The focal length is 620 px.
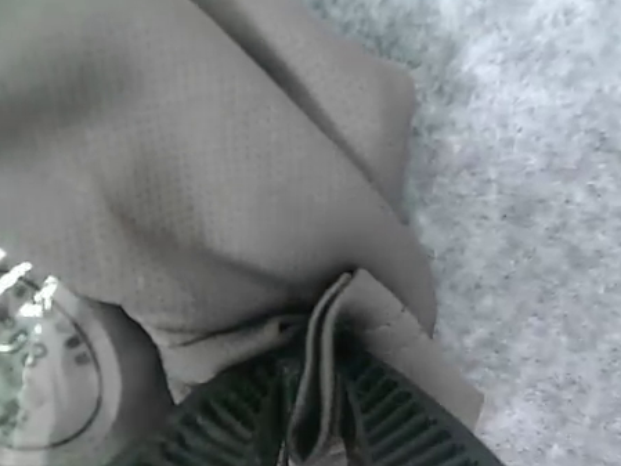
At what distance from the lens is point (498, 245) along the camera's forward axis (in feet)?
0.418

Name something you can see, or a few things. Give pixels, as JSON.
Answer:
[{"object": "dark shirt", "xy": [158, 154]}]

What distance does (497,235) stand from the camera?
0.416 feet

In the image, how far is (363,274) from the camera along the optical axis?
0.116 metres

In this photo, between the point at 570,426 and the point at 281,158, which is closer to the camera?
the point at 281,158

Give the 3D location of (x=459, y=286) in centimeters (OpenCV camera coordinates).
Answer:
(3.2, 1.2, 13.1)

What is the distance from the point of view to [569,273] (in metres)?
0.129

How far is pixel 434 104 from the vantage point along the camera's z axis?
0.119m

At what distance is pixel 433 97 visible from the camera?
0.387 ft

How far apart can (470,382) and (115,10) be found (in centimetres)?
10.2

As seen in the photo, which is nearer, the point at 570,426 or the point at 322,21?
the point at 322,21

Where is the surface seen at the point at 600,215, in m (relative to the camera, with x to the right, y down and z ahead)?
(0.060, -0.004, 0.124)

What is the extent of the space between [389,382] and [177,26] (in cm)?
7.0

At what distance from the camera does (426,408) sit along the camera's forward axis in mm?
104

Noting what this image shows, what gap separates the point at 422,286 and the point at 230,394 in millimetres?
44

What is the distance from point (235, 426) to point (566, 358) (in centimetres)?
7.7

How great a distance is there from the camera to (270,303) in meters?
0.121
